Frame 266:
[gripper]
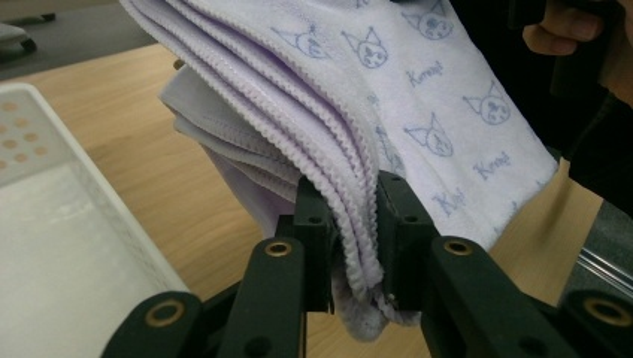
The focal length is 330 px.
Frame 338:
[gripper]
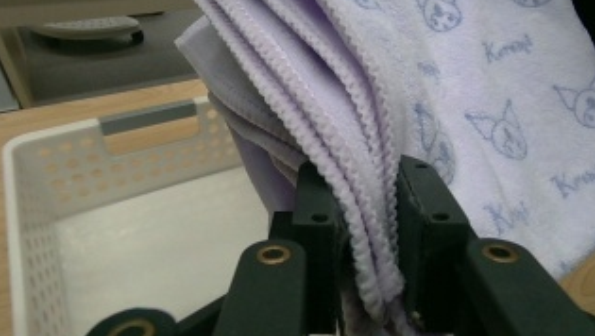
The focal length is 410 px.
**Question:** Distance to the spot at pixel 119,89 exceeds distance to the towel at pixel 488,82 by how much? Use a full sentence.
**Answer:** The distance from the camera to the spot at pixel 119,89 minus the distance to the towel at pixel 488,82 comes out to 1.414 m.

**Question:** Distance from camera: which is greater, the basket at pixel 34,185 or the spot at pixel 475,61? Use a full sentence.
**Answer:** Of the basket at pixel 34,185 and the spot at pixel 475,61, the one with the larger depth is the basket at pixel 34,185.

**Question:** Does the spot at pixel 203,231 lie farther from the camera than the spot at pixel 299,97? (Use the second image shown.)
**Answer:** yes

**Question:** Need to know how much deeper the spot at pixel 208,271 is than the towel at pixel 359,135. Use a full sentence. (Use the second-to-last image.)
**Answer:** Relative to the towel at pixel 359,135, the spot at pixel 208,271 is further back by 0.164 m.

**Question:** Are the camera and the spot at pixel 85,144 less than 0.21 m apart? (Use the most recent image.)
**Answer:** no

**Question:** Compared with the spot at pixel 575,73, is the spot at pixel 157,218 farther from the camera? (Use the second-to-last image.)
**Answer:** yes

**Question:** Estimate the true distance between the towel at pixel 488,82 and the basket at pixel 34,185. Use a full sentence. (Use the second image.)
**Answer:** The actual distance between the towel at pixel 488,82 and the basket at pixel 34,185 is close to 0.334 m.

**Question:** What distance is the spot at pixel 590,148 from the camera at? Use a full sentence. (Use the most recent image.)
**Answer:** The spot at pixel 590,148 lies at roughly 0.173 m from the camera.

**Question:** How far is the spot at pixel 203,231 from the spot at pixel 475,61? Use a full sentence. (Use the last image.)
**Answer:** Measured point to point, the spot at pixel 203,231 and the spot at pixel 475,61 are 0.271 m apart.

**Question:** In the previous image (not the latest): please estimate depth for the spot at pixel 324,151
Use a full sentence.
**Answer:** The camera's distance to the spot at pixel 324,151 comes out to 0.091 m.

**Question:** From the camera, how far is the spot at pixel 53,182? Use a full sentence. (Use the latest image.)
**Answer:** The spot at pixel 53,182 lies at roughly 0.345 m from the camera.

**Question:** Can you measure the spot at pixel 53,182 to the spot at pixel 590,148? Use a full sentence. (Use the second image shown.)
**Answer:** Going straight from the spot at pixel 53,182 to the spot at pixel 590,148 covers 0.371 m.

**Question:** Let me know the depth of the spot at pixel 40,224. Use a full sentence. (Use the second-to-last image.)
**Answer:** The range from the camera to the spot at pixel 40,224 is 0.269 m.

